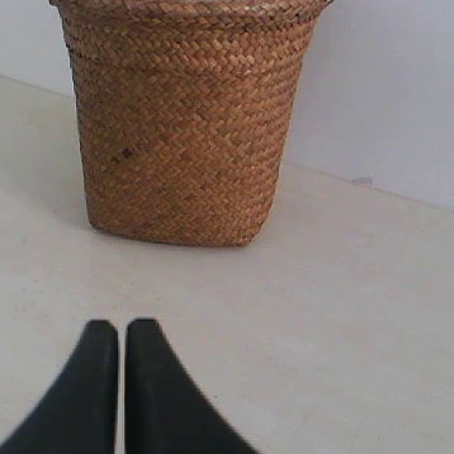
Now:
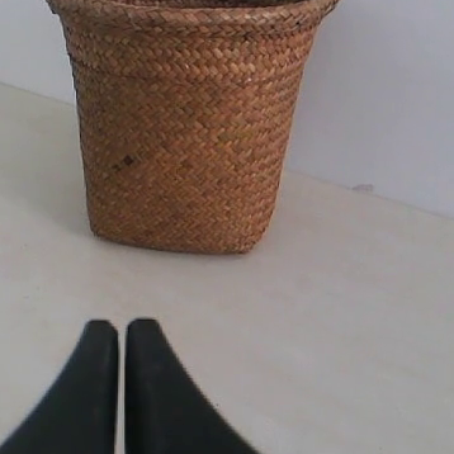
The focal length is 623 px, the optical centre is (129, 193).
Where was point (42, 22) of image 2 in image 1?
[41, 14]
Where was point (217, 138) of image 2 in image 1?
[216, 131]
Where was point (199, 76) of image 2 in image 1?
[198, 68]
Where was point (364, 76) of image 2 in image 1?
[363, 69]
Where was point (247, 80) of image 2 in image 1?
[247, 72]
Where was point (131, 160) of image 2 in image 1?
[129, 152]
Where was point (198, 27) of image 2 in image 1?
[197, 18]
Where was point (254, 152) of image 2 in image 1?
[253, 145]
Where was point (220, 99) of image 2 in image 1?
[218, 91]
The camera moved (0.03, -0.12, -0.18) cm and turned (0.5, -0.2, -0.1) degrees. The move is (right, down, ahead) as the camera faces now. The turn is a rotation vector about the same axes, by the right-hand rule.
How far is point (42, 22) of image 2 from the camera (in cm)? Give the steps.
Match in image 1: (41, 14)
Lens distortion: small
Without the rotation = (41, 14) rotated by (-0.5, 0.2, 0.1) degrees = (44, 20)
Parallax in x = 44 - 42 = 2 px, too small to triangulate
Estimated depth ≈ 90.2 cm
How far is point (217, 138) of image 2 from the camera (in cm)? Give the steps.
Match in image 1: (216, 131)
Lens distortion: small
Without the rotation = (216, 131) rotated by (-0.5, 0.2, 0.1) degrees = (218, 137)
Parallax in x = 218 - 217 = 1 px, too small to triangulate
Estimated depth ≈ 52.8 cm
